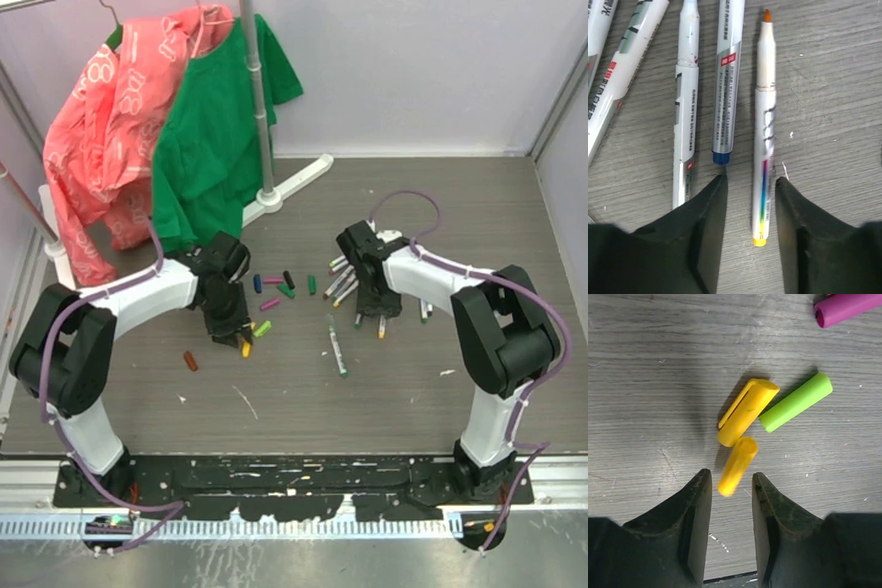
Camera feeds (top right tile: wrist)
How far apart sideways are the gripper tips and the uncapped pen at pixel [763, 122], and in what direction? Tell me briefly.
It comes to 0.8 centimeters to the right.
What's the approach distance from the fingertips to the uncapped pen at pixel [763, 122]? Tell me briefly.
Approximately 1.6 centimeters.
